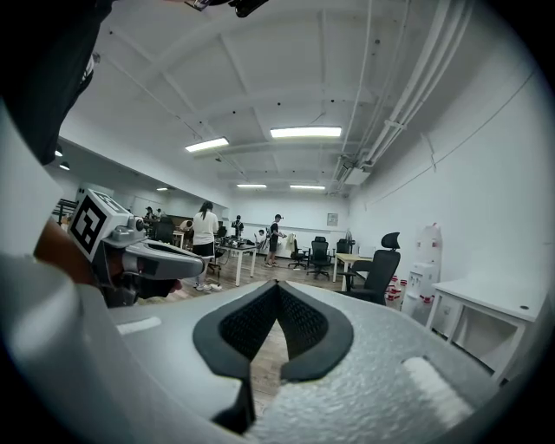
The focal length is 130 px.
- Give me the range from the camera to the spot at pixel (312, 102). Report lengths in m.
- 1.98 m
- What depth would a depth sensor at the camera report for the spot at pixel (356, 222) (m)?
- 4.11 m
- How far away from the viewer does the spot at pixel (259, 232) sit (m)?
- 5.86 m
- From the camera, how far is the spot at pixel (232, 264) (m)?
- 3.73 m
